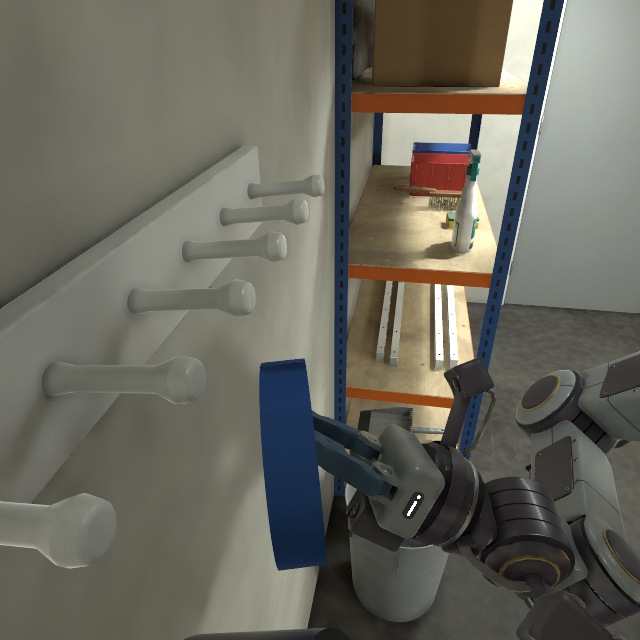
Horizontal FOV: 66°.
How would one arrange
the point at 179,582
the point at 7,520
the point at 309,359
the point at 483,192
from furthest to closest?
the point at 483,192
the point at 309,359
the point at 179,582
the point at 7,520

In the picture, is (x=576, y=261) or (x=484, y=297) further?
(x=484, y=297)

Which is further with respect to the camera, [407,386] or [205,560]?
[407,386]

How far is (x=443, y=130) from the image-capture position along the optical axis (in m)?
2.578

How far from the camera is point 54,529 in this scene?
15.6 cm

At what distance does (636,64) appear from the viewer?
228.0cm

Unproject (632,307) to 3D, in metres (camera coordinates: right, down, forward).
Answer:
(1.850, -0.074, 2.884)

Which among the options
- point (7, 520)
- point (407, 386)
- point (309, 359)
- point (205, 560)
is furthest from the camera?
point (407, 386)

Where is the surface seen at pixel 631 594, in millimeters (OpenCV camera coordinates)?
(209, 185, 328)

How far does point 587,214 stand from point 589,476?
2654 mm

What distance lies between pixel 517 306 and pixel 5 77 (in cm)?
309.0

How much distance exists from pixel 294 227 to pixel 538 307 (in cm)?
255.9

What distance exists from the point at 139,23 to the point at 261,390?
273mm

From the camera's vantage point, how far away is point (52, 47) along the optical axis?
10.20 inches

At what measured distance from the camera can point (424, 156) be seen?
74.14 inches

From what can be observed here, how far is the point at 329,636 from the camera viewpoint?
15.8 cm

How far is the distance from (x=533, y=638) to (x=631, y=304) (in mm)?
3218

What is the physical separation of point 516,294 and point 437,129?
1104mm

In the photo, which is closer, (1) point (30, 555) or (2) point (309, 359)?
(1) point (30, 555)

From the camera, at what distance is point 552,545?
317 mm

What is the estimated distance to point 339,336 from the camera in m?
1.444

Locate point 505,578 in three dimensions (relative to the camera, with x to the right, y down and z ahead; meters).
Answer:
(0.119, 0.166, 0.314)

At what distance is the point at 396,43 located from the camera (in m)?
1.137
